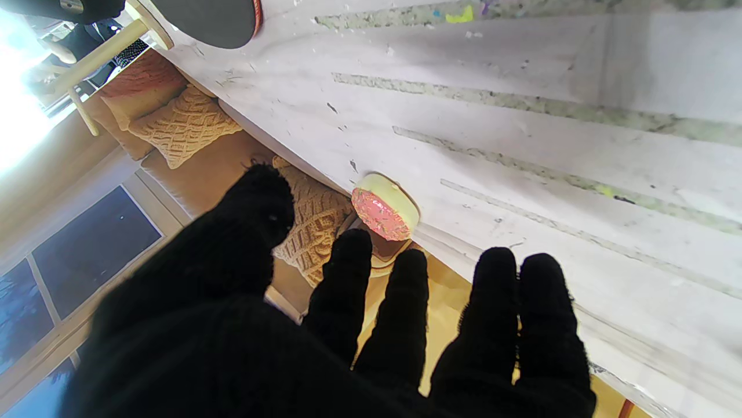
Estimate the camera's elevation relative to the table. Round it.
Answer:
The camera is at 0.11 m.
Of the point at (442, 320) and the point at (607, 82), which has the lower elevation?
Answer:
The point at (607, 82) is lower.
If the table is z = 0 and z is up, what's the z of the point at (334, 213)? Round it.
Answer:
Its height is 0.02 m.
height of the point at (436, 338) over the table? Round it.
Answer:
It's 0.08 m up.
